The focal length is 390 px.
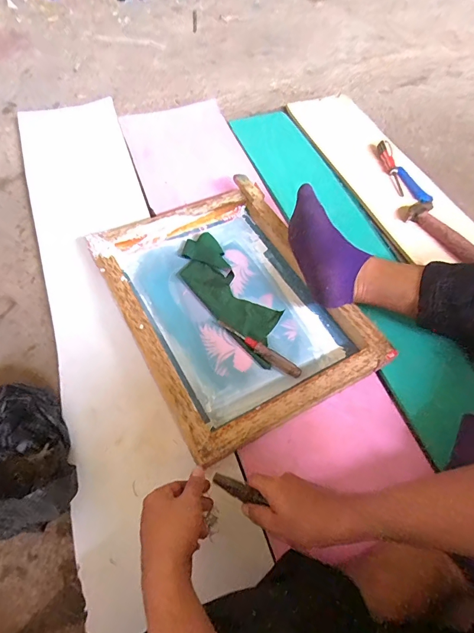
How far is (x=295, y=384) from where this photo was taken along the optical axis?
2.091 ft

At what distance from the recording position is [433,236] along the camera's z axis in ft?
2.59

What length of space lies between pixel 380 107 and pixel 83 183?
30.63 inches

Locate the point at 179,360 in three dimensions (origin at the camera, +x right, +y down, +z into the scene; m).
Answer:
(-0.097, 0.075, 0.655)

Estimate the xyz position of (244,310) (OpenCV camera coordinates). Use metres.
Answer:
(0.014, -0.010, 0.723)

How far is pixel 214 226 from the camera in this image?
802 millimetres

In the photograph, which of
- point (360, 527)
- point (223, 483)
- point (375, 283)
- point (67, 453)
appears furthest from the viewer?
point (375, 283)

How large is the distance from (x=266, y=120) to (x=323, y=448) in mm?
778

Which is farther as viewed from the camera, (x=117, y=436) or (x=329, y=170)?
(x=329, y=170)

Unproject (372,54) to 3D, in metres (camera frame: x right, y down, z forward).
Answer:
(0.452, -0.877, 1.294)

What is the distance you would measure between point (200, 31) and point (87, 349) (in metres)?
1.15

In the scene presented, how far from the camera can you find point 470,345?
1.984 feet

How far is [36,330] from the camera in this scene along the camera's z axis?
70.7cm

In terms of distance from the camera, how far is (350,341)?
2.241 feet

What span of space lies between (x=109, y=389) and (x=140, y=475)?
0.15m

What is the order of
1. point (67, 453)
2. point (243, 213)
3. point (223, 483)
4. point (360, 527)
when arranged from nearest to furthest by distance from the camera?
point (360, 527), point (223, 483), point (67, 453), point (243, 213)

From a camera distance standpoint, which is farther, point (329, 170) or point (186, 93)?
point (186, 93)

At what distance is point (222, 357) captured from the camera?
0.67 meters

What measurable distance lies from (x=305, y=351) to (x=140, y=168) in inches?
22.30

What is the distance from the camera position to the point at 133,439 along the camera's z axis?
0.59m

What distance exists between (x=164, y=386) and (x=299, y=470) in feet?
0.81

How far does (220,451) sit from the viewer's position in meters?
0.55

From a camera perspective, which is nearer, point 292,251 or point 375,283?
point 375,283
